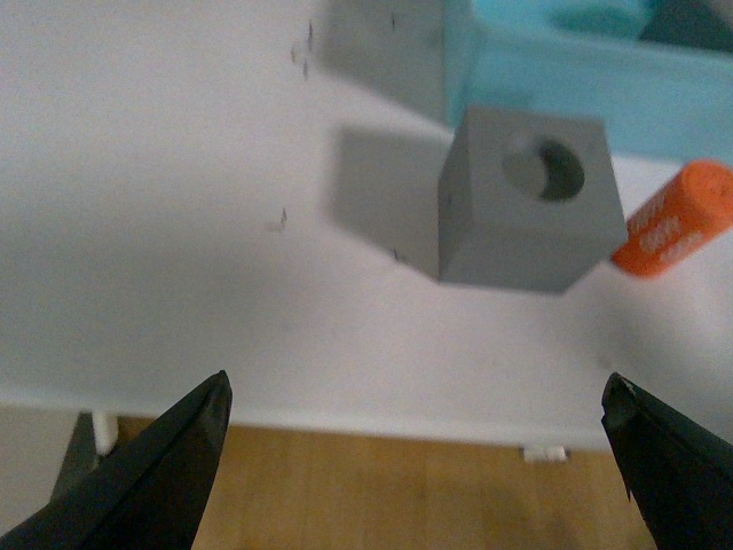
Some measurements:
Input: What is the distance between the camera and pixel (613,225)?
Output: 0.258 m
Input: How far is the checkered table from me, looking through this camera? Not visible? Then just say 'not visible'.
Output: not visible
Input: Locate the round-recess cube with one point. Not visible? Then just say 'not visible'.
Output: (529,201)
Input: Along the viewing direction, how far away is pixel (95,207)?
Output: 0.329 m
